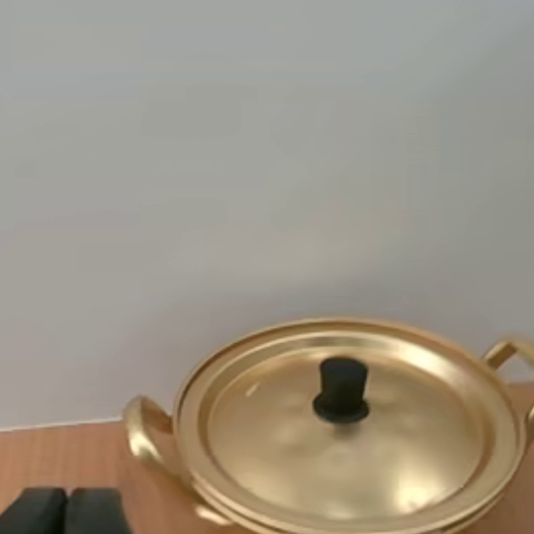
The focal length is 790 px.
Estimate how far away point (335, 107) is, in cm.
41.4
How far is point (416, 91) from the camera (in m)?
0.41
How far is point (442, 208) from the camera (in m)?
0.45
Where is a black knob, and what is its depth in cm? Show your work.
Position in the image: (339, 402)
Opposite edges: (340, 357), (340, 422)
Size in the image = 422 − 357 = 65 px
Real size ≈ 3.2 cm
Distance = focal length × real size ÷ size in the image = 790 × 3.2 ÷ 65 = 38.9 cm
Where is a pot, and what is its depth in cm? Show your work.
Position in the image: (345, 448)
Opposite edges: (128, 439), (509, 484)
Size in the image = √((509 − 128)² + (484 − 439)²) = 384 px
Real size ≈ 17.3 cm
Distance = focal length × real size ÷ size in the image = 790 × 17.3 ÷ 384 = 35.6 cm
